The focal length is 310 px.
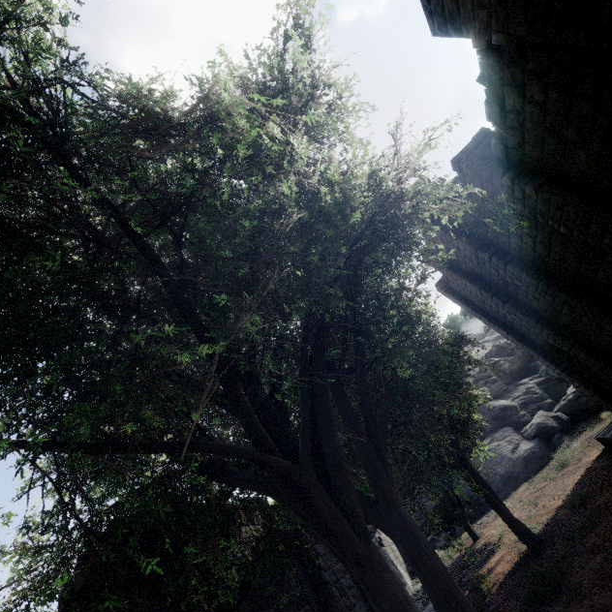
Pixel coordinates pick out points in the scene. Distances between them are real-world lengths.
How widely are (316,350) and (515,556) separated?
14.3 metres

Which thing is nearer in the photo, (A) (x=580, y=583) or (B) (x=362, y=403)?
(B) (x=362, y=403)

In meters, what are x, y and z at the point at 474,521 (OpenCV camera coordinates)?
(12.42, 15.97, 22.85)

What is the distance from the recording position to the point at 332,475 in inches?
152

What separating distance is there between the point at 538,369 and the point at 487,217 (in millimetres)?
27785

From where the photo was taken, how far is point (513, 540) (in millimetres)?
13299

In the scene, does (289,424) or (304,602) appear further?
(304,602)

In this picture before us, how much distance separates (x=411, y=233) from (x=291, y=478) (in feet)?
16.3

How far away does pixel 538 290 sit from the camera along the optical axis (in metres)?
12.1

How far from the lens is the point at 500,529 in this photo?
52.6ft

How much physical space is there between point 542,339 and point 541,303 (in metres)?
4.70

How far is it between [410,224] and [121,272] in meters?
4.95

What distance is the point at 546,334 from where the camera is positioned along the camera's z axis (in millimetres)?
14928

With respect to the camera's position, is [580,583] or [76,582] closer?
[76,582]

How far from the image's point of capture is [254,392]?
3609mm

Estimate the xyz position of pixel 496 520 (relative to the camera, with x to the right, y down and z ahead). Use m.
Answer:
(11.39, 12.86, 18.49)

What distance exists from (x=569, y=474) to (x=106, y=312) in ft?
70.5

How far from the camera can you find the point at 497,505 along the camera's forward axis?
12170 mm

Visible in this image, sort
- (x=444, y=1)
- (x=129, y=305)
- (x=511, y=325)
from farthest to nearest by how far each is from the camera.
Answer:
(x=511, y=325)
(x=444, y=1)
(x=129, y=305)

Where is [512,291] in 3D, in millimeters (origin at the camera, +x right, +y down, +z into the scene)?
(9982, -668, 14955)

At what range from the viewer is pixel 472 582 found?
12402 millimetres

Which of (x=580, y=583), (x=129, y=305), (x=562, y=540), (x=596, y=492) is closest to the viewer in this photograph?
(x=129, y=305)

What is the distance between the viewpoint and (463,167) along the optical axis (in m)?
9.50
